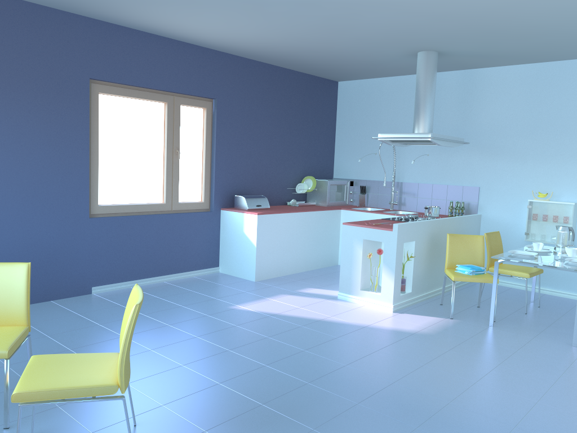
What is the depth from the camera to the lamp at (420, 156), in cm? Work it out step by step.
Edge pixels: (411, 163), (428, 154)
Real size across the view ≈ 24.1 cm
Apparent size = √((428 − 411)² + (163 − 154)²) = 19 px
Focal length ≈ 500 px
Depth = focal length × real size ÷ apparent size = 500 × 24.1 ÷ 19 = 634.2 cm
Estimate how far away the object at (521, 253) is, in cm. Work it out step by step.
Edge pixels: (508, 251), (537, 254)
Real size across the view ≈ 25.9 cm
Apparent size = √((537 − 508)² + (254 − 251)²) = 29 px
Depth = focal length × real size ÷ apparent size = 500 × 25.9 ÷ 29 = 446.6 cm
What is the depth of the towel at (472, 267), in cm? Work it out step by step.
Edge pixels: (456, 266), (484, 269)
Real size across the view ≈ 26.3 cm
Apparent size = √((484 − 456)² + (269 − 266)²) = 28 px
Depth = focal length × real size ÷ apparent size = 500 × 26.3 ÷ 28 = 469.6 cm
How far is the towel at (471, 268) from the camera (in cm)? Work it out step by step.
Edge pixels: (456, 268), (484, 268)
Real size across the view ≈ 25.8 cm
Apparent size = 484 − 456 = 28 px
Depth = focal length × real size ÷ apparent size = 500 × 25.8 ÷ 28 = 460.7 cm
